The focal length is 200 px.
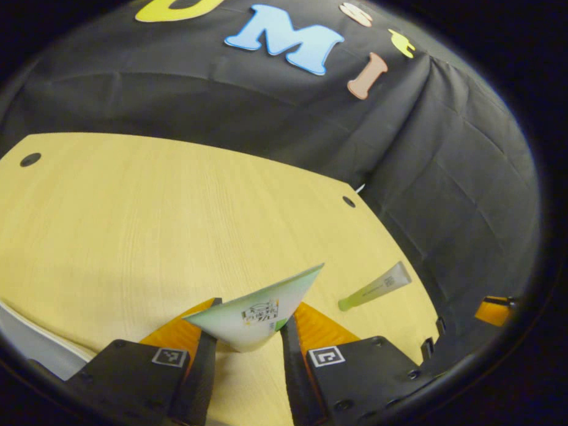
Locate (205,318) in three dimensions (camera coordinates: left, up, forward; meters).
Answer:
(0.034, -0.056, 0.073)

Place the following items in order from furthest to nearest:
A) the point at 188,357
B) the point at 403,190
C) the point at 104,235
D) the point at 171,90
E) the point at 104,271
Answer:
the point at 403,190
the point at 171,90
the point at 104,235
the point at 104,271
the point at 188,357

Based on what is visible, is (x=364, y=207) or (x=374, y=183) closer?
(x=364, y=207)

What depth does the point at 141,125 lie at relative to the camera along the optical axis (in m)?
0.503

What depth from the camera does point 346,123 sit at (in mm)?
816

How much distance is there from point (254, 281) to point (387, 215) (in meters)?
0.880

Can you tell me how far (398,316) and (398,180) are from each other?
0.762 meters

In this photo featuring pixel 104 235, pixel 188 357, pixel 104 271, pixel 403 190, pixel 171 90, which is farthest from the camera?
pixel 403 190

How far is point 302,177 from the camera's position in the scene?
1.977 ft

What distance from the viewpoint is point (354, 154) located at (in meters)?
0.949

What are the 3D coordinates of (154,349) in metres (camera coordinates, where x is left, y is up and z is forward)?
(0.055, -0.072, 0.053)

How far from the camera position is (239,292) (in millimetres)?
223

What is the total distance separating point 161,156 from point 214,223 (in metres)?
0.226

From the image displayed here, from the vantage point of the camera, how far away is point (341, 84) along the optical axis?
67.1 centimetres

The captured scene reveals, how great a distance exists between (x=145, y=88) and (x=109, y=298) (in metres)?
0.731

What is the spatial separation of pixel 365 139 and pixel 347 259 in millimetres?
792

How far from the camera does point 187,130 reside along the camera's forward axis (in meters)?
0.601

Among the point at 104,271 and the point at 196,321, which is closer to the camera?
the point at 196,321

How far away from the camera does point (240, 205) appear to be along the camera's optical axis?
35.6 centimetres

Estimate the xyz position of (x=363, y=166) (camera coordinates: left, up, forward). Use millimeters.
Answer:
(-454, 290, 1015)

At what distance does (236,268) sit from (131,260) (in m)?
0.139

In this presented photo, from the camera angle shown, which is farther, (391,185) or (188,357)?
(391,185)

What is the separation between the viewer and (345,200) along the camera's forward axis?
2.117 ft
